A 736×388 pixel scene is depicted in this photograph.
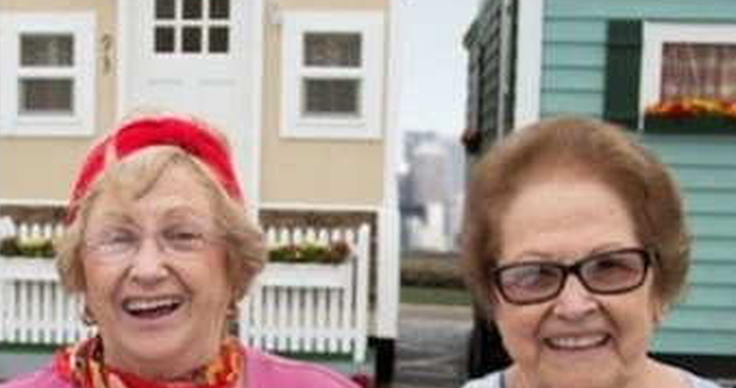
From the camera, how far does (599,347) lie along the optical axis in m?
2.02

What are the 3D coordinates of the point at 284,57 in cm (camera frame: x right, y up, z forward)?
(-58, 94, 917)

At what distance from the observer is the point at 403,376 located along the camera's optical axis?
1030 centimetres

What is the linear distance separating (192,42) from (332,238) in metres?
1.75

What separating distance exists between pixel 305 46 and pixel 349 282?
1.70 meters

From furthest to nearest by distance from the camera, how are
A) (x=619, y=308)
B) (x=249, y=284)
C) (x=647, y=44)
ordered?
(x=647, y=44) > (x=249, y=284) > (x=619, y=308)

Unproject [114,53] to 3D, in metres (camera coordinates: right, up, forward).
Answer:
(-1.79, 1.00, 9.22)

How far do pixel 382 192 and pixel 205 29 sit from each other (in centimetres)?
170

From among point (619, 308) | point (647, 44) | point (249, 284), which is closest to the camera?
point (619, 308)

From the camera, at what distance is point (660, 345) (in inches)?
342

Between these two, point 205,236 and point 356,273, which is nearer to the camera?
point 205,236

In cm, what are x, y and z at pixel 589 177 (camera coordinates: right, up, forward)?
(33, 2, 203)

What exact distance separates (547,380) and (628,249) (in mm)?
228

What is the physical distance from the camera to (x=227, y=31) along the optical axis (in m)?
9.33

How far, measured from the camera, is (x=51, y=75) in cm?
923

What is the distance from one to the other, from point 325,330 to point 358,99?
1625mm

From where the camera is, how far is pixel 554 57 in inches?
340

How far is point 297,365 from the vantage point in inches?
96.8

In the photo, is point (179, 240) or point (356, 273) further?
point (356, 273)

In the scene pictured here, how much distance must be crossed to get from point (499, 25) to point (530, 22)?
193 centimetres

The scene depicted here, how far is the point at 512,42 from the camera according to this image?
9.62 m

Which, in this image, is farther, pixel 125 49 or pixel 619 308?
pixel 125 49

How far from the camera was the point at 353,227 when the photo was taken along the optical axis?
918 cm
